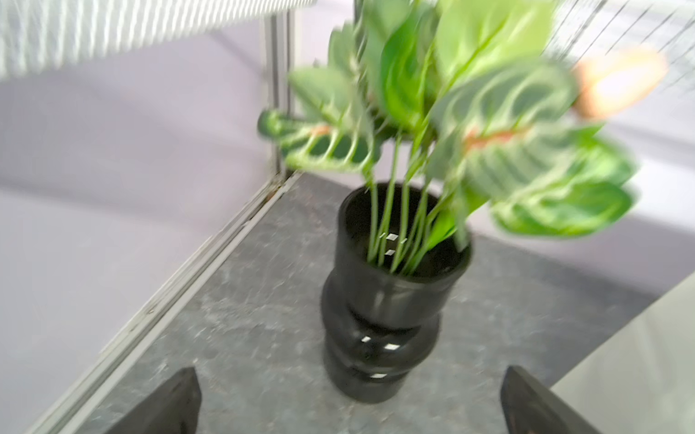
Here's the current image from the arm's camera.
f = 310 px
If I'm looking through this camera, how far away is the black ribbed vase at (390, 315)? Looks like 21.2 centimeters.
Is the camera closer to the point at (306, 208) than to the point at (438, 46)? Reply YES or NO. NO
Range to the point at (390, 271)? It's roughly 21.5 centimeters from the lens.
